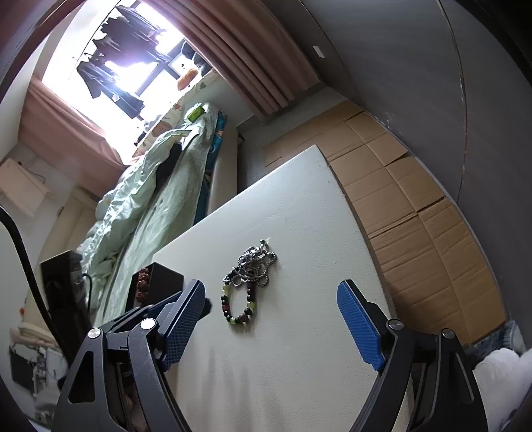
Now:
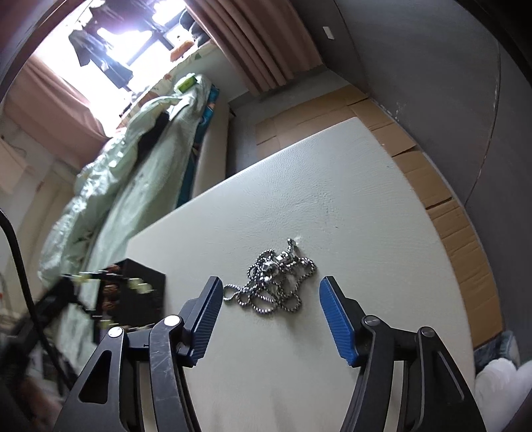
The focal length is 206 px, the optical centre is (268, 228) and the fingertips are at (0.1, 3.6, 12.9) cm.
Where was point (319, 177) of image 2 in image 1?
[286, 195]
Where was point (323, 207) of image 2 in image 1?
[284, 217]
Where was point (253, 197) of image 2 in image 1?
[244, 214]
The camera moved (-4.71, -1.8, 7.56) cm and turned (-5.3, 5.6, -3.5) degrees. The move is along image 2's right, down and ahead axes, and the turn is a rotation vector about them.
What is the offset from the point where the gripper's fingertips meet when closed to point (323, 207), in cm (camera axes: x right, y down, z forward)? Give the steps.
Same point in image 1: (284, 217)
Lens distortion: small
Corrected for the turn = (284, 217) rotated by (5.3, -5.6, 3.5) degrees = (265, 198)
Shift in x = 265 - 323 = -58 px
Pixels from centre = 265 - 268 = -3 px
Depth = (focal length * move right - pixels from centre * move ahead) / shift = (206 * (-4.71) - (-3) * 7.56) / (-58) = (-970.26 - (-22.68)) / (-58) = -947.58 / (-58) = 16.3 cm
Right of the camera ~ 4.5 cm
Down from the camera ~ -1.7 cm
From the fingertips = (right, down, depth) - fingertips = (4.5, -1.7, 16.3) - (0.1, 3.6, 12.9) = (4.4, -5.3, 3.4) cm
Between the fingers? no
